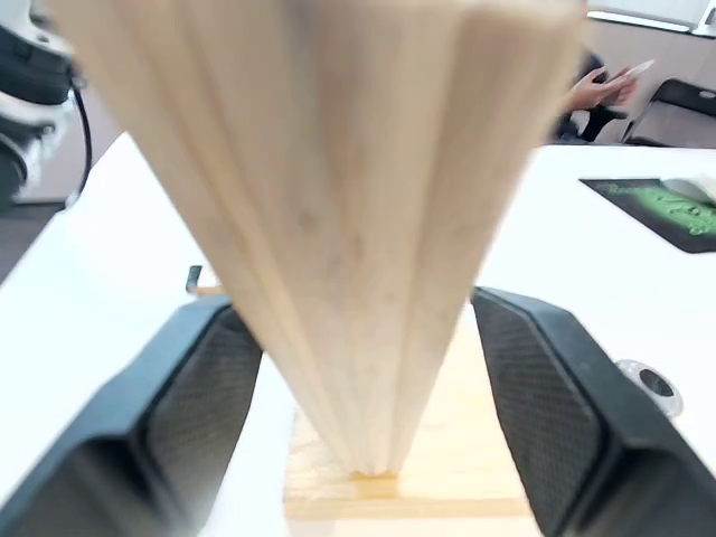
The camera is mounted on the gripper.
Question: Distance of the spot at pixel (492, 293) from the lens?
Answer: 8.6 cm

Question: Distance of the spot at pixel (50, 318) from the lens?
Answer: 28.9 cm

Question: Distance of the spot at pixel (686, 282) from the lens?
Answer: 43.0 cm

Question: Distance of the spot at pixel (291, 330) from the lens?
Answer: 7.0 cm

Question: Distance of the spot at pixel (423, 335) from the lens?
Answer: 7.2 cm

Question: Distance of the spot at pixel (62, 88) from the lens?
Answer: 26.8 cm

